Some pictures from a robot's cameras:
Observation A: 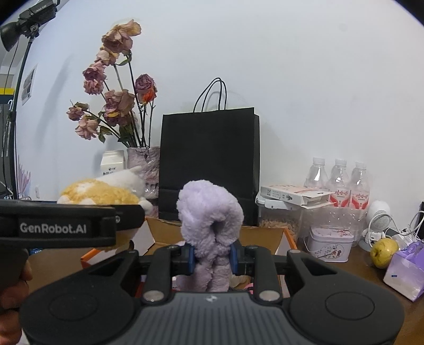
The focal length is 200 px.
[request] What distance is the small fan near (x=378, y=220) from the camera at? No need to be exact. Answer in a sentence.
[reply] The depth is 0.36 meters.
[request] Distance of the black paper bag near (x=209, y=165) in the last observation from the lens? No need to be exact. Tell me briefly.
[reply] Approximately 0.46 meters.
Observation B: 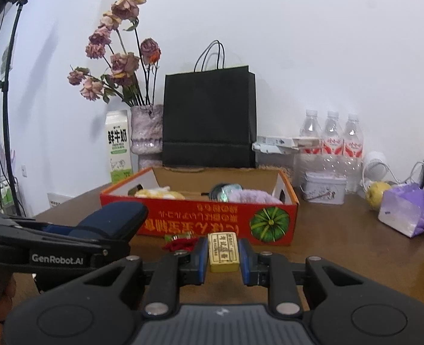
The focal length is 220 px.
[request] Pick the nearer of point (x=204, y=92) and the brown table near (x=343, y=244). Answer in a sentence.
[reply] The brown table near (x=343, y=244) is the nearer one.
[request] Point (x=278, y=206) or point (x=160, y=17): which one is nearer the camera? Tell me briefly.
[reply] Point (x=278, y=206).
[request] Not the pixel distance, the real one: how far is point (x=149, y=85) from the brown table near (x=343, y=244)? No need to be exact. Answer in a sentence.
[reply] That's roughly 0.74 meters.
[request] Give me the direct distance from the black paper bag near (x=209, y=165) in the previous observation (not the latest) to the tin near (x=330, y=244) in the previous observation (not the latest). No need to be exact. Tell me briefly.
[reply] Somewhere around 0.33 meters.
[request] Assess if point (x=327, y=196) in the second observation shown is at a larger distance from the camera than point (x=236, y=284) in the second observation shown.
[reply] Yes
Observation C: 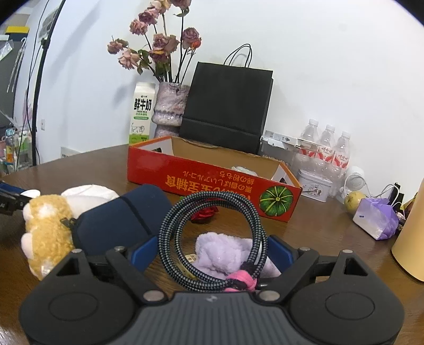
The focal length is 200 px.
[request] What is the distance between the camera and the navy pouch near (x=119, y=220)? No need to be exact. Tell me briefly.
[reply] Maybe 0.17 meters.
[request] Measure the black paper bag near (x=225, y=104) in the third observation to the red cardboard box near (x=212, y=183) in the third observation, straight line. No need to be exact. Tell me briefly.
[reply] About 0.33 meters, straight-line.
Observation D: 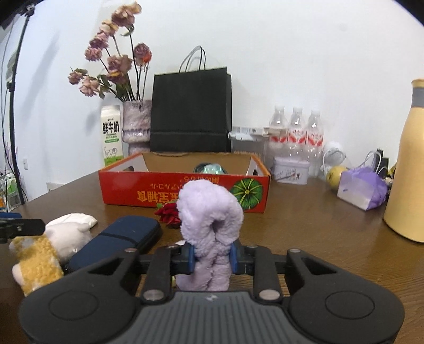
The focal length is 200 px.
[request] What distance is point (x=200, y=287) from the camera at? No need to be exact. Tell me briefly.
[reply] 0.12 meters or so.
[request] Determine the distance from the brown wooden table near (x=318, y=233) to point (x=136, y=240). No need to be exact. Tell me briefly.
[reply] Straight line: 0.27 meters.
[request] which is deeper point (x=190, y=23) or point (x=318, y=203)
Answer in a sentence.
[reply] My answer is point (x=190, y=23).
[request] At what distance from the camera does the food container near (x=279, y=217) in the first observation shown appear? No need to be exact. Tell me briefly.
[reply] Maybe 0.43 meters.
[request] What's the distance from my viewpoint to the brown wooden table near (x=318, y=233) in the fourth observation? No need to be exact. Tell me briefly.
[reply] Roughly 0.28 meters from the viewpoint.
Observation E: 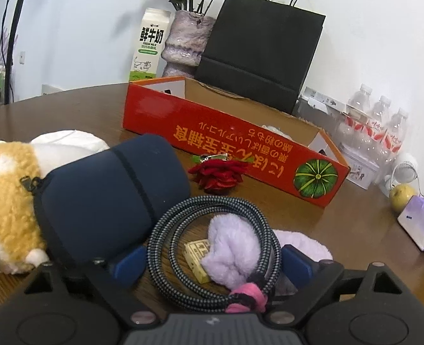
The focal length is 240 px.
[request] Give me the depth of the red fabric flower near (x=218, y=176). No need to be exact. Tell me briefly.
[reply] Close to 0.24 meters.
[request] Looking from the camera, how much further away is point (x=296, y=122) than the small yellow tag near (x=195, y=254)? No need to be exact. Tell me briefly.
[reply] Looks like 0.33 meters.
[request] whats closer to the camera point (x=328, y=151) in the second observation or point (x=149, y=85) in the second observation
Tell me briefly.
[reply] Going with point (x=328, y=151) in the second observation.
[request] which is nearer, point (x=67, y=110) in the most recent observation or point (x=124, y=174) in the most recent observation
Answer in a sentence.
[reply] Point (x=124, y=174) in the most recent observation sits closer.
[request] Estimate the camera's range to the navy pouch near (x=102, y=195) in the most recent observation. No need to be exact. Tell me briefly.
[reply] Depth: 0.13 meters.
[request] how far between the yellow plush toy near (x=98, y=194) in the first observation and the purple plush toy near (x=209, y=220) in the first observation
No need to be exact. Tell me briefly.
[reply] 0.10 meters or so.
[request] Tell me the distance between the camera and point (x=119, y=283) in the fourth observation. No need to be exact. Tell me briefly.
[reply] Close to 0.06 meters.
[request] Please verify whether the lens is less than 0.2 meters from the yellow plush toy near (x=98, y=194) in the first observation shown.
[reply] Yes
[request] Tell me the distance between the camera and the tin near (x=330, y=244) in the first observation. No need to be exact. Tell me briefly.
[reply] About 0.36 meters.
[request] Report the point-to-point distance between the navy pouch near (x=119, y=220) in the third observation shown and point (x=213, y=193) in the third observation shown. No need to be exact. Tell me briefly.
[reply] About 0.09 meters, straight-line.
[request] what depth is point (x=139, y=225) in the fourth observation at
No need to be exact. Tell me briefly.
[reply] Roughly 0.25 meters.
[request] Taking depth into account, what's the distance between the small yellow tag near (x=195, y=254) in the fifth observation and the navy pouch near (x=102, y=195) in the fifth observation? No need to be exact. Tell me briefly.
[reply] Close to 0.07 meters.
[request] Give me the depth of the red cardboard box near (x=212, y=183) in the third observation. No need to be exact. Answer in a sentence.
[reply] It's about 0.34 meters away.
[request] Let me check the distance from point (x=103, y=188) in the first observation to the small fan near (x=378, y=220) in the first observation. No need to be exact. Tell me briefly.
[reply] Looks like 0.56 meters.
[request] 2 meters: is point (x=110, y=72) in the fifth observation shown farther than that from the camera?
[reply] No
